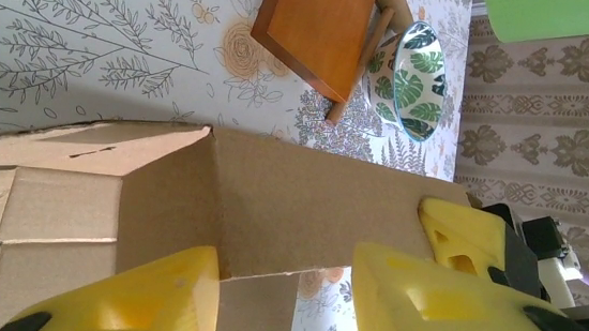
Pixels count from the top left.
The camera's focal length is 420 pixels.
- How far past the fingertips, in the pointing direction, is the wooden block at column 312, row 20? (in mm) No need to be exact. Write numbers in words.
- two hundred seventy-five millimetres
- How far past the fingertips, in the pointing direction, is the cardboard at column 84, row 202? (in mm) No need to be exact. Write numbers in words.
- one hundred six millimetres
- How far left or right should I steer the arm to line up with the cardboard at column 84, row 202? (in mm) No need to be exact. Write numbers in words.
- one hundred five millimetres left
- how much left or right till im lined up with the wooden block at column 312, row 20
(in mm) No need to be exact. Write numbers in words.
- twenty-five millimetres right
